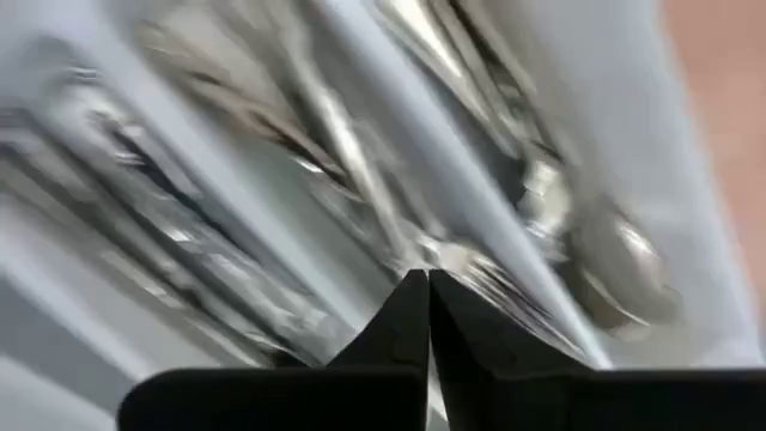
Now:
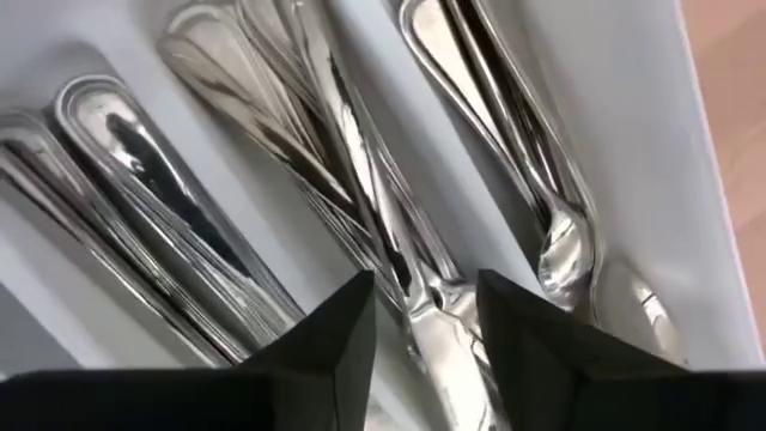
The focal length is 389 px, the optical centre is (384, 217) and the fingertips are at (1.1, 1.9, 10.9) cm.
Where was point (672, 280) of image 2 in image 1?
[654, 216]
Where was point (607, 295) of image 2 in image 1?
[593, 242]
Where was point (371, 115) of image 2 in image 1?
[355, 94]
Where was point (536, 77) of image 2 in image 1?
[510, 36]
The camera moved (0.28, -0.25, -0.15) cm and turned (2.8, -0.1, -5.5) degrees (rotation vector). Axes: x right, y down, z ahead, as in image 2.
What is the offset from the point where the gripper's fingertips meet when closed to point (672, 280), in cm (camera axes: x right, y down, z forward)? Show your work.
Match in image 1: (654, 216)
Lens distortion: too large to triangulate
Depth by eye ~ 14.0 cm
Right of the camera = (x - centre x) * depth / focal length = (672 - 384) * 14.0 / 389 = 10.4 cm
Down from the camera = (y - centre y) * depth / focal length = (280 - 217) * 14.0 / 389 = 2.3 cm
From the fingertips = (right, down, depth) - fingertips = (10.4, 2.3, 14.0) - (1.1, 1.9, 10.9) = (9.3, 0.4, 3.1) cm
Would the fingertips close on that exact spot? no
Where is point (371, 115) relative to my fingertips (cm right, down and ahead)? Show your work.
Match in image 1: (355, 94)
Lens distortion: small
With the camera's turn undone = (355, 94) rotated by (-2.8, 0.1, 5.5) degrees = (367, 112)
Parallax in x = 367 - 371 = -4 px, too small to triangulate
Depth by eye ~ 12.0 cm
Right of the camera = (x - centre x) * depth / focal length = (371 - 384) * 12.0 / 389 = -0.4 cm
Down from the camera = (y - centre y) * depth / focal length = (115 - 217) * 12.0 / 389 = -3.1 cm
From the fingertips = (right, down, depth) - fingertips = (-0.4, -3.1, 12.0) - (1.1, 1.9, 10.9) = (-1.5, -5.0, 1.1) cm
Would the fingertips close on that exact spot? no
